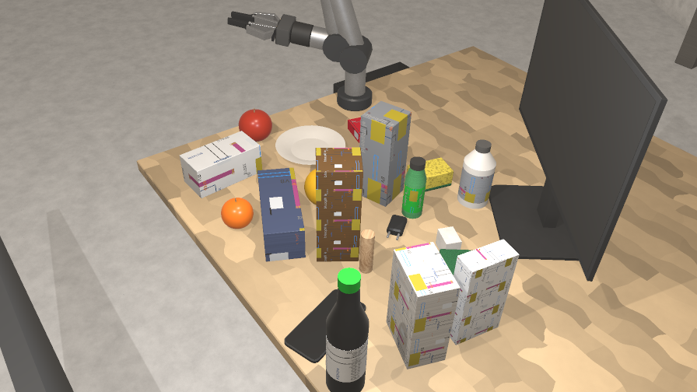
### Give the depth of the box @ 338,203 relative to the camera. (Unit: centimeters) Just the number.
101.1

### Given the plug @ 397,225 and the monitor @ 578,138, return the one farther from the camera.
plug

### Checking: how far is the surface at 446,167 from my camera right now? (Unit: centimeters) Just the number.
127.1

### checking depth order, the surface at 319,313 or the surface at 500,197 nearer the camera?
surface at 319,313

